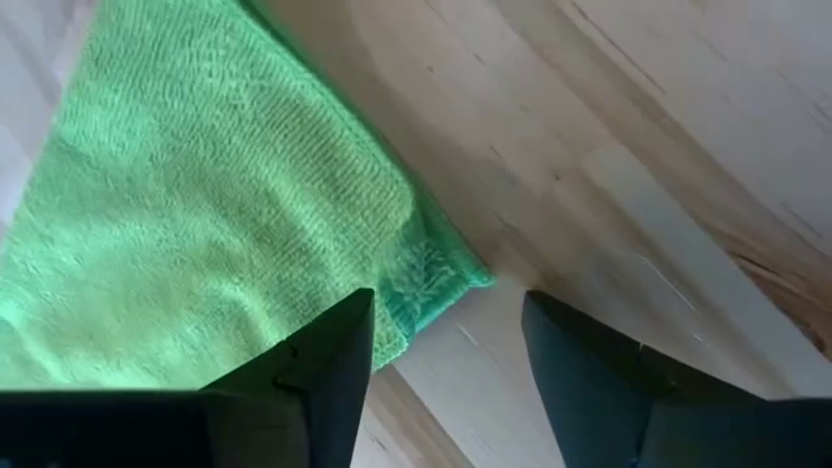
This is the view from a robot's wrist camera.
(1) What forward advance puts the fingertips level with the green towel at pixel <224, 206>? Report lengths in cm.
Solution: about 3.0 centimetres
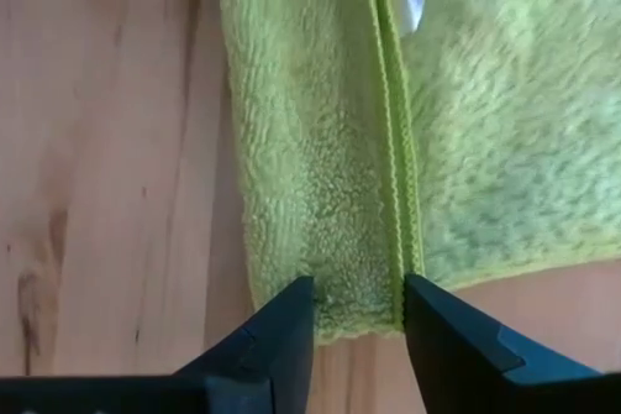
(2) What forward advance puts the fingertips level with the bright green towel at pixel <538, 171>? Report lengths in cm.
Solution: about 1.9 centimetres
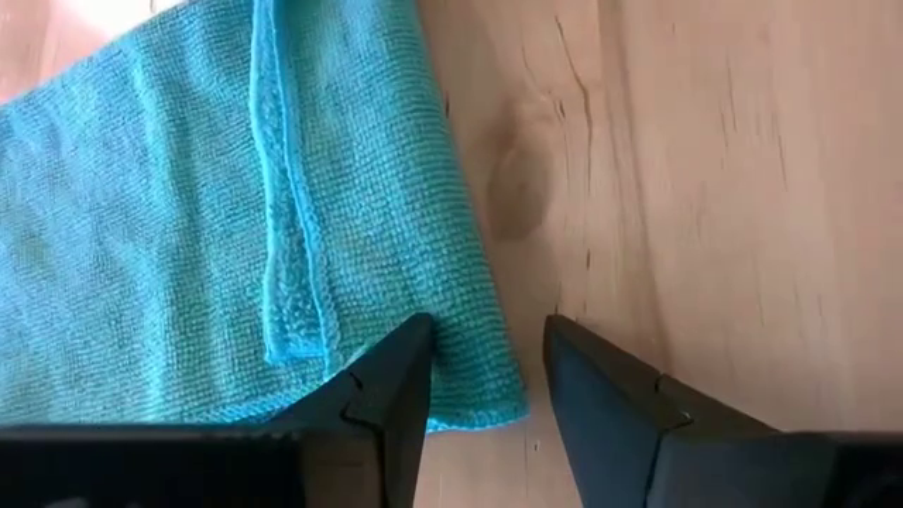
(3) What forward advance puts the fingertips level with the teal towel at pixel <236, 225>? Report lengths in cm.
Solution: about 3.2 centimetres
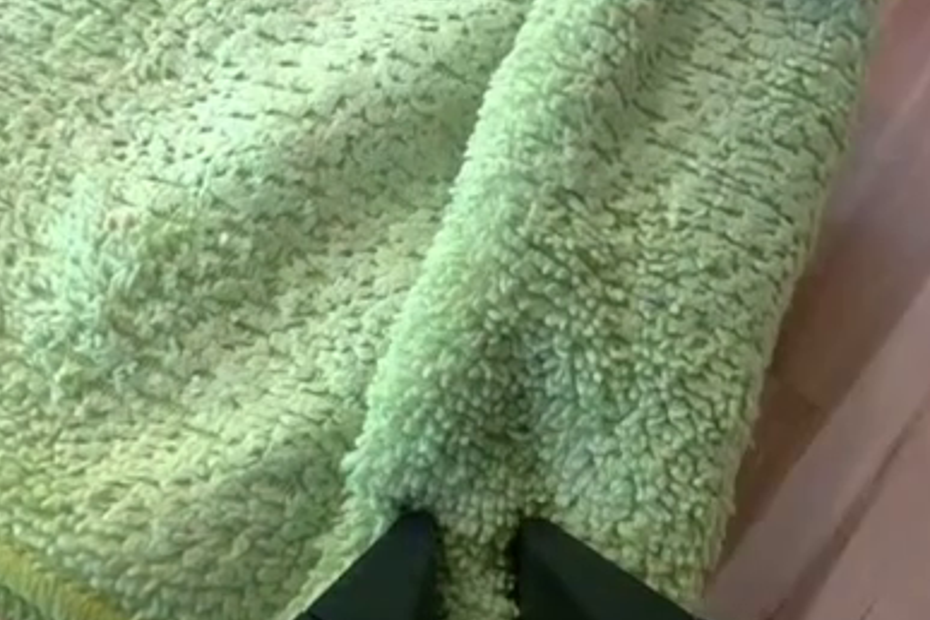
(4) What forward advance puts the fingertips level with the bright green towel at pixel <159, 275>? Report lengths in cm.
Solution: about 1.1 centimetres
